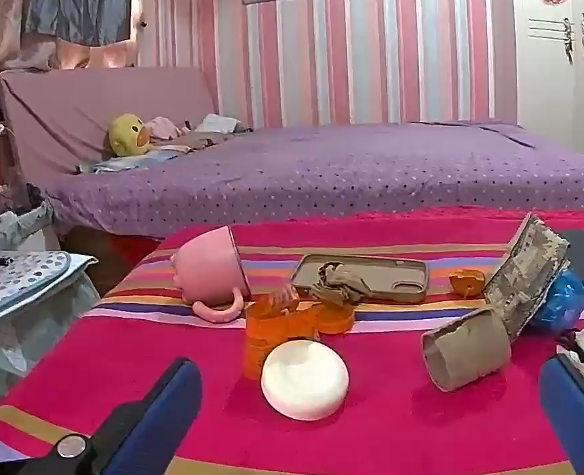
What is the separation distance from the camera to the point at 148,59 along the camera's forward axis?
2.524m

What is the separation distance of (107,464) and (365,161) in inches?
50.59

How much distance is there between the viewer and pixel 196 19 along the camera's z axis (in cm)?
300.7

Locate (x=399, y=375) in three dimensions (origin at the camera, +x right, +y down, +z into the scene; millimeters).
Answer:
(79, 105, 294)

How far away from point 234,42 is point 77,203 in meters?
2.170

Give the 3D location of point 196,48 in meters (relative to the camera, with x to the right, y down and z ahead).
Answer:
(-0.838, -1.529, 3.094)

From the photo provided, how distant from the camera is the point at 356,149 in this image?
1.570 m

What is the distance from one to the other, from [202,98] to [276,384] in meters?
3.114

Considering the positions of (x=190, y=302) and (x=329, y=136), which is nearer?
(x=190, y=302)

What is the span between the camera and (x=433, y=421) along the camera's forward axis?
0.242 meters

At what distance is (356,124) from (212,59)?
4.278ft

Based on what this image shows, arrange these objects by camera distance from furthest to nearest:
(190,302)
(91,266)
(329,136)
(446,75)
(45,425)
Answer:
(446,75), (329,136), (91,266), (190,302), (45,425)

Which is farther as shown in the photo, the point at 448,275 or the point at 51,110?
the point at 51,110

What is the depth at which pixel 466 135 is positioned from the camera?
5.998 ft

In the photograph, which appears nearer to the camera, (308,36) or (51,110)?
(51,110)

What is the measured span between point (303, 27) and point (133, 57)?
1307mm

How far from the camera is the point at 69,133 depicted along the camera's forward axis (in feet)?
5.596

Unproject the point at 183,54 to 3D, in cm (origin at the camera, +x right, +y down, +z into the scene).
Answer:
(-90.7, -142.6, 298.1)

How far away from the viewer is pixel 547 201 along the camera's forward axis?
100.0 centimetres

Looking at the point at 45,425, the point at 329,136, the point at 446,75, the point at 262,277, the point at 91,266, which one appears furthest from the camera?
the point at 446,75

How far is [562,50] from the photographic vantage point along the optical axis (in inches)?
75.89

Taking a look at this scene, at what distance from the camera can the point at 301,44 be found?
9.548ft

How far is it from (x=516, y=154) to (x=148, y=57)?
2379 millimetres
